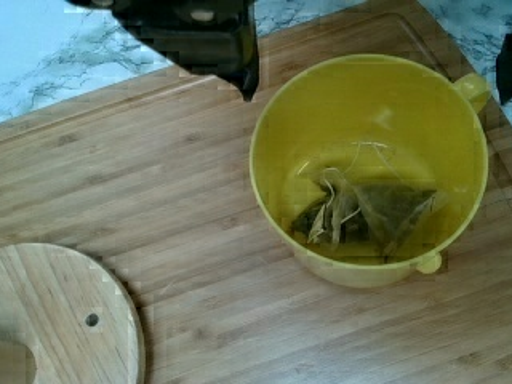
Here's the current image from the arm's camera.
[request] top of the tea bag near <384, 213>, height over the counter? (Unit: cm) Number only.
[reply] 4.8
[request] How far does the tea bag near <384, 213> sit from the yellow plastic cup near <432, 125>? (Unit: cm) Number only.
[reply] 5.4
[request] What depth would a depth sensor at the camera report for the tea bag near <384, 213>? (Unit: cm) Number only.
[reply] 27.4
